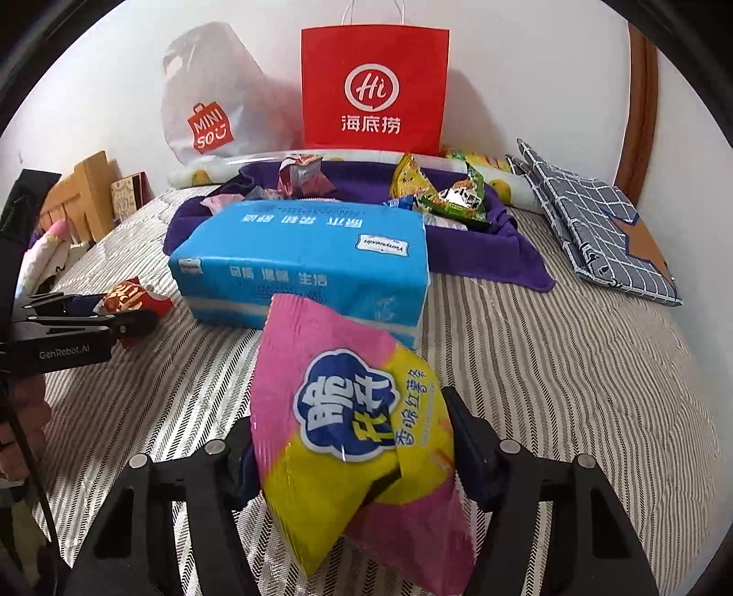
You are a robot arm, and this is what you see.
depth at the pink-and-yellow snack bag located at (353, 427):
6.9 centimetres.
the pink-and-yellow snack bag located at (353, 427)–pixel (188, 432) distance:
11.1 centimetres.
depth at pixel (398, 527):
6.1 centimetres.
